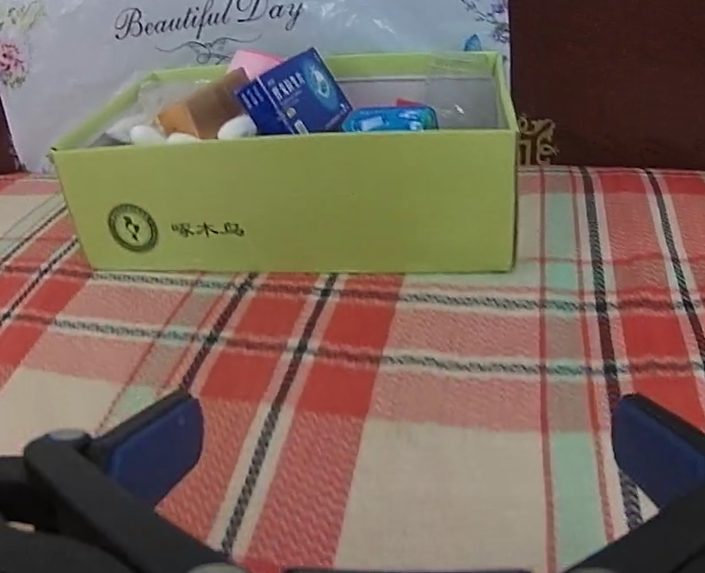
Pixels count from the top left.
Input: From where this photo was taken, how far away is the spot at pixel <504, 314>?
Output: 329 mm
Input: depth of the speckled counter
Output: not found
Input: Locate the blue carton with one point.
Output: <293, 102>
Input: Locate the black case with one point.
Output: can't see any black case
